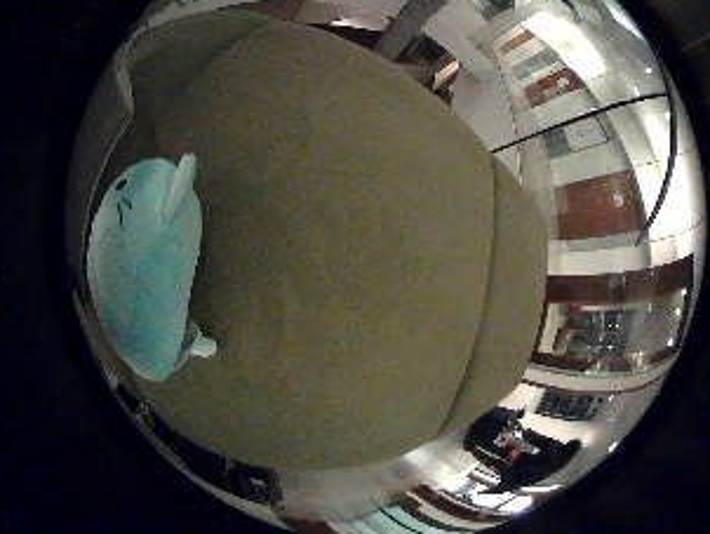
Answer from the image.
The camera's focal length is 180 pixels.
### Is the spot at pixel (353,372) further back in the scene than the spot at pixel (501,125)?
No

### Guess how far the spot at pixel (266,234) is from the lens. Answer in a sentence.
The camera is separated from the spot at pixel (266,234) by 154 millimeters.

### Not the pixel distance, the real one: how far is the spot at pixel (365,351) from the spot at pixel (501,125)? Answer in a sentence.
The spot at pixel (365,351) and the spot at pixel (501,125) sit about 3389 millimeters from each other.

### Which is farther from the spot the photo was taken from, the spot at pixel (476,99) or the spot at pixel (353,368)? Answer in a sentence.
Between the spot at pixel (476,99) and the spot at pixel (353,368), the more distant from the lens is the spot at pixel (476,99).

